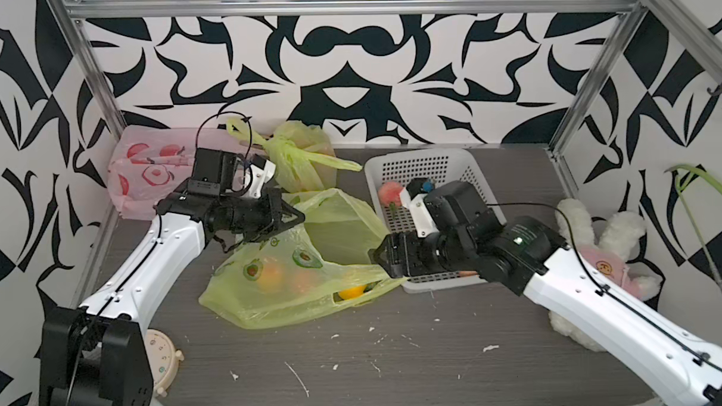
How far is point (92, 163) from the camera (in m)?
1.100
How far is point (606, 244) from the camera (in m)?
0.950
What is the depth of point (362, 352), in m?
0.878
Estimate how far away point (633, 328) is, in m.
0.444
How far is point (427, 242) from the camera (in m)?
0.653
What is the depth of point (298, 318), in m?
0.832
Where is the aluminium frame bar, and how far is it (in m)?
(278, 5), 0.959 m
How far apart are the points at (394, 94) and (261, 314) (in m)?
0.638
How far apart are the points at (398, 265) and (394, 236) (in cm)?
4.5
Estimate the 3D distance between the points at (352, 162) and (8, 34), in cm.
68.6
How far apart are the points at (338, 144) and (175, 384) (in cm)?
70.6
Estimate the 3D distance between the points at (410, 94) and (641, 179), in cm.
54.0
